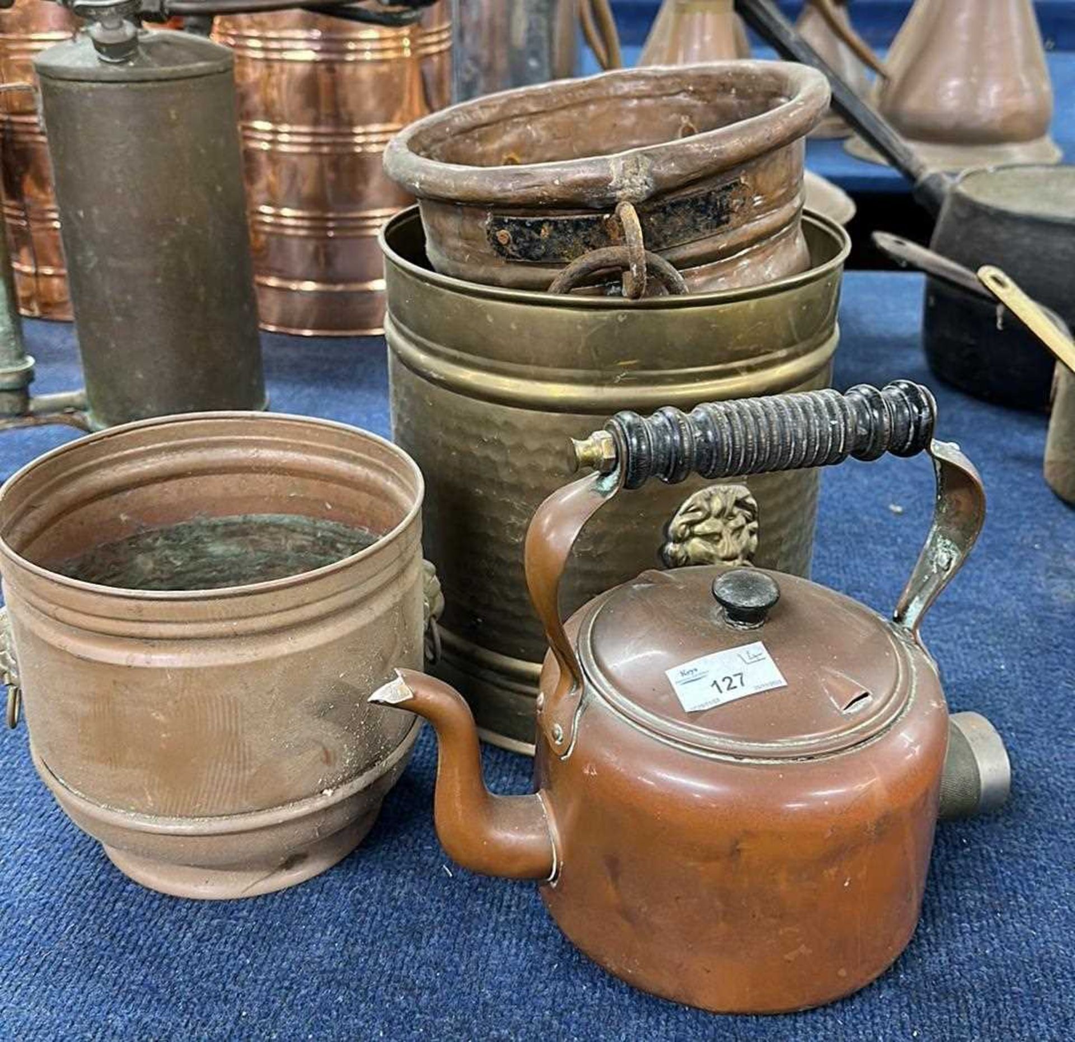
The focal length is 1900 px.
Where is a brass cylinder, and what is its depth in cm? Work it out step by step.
Position in the image: (562, 391)
Endpoints: (429, 550), (837, 228)
Apparent size = √((837 - 429)² + (550 - 228)²) = 520 px
Real size ≈ 29.2 cm
Depth = focal length × real size / apparent size = 1900 × 29.2 / 520 = 106.7 cm
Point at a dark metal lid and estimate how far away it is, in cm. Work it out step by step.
Position in the image: (746, 660)
Endpoints: (578, 638), (907, 683)
Apparent size = √((907 - 578)² + (683 - 638)²) = 332 px
Real size ≈ 16.2 cm
Depth = focal length × real size / apparent size = 1900 × 16.2 / 332 = 92.7 cm
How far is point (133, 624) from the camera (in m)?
0.912
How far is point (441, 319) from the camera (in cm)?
105.7
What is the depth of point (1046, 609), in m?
1.353
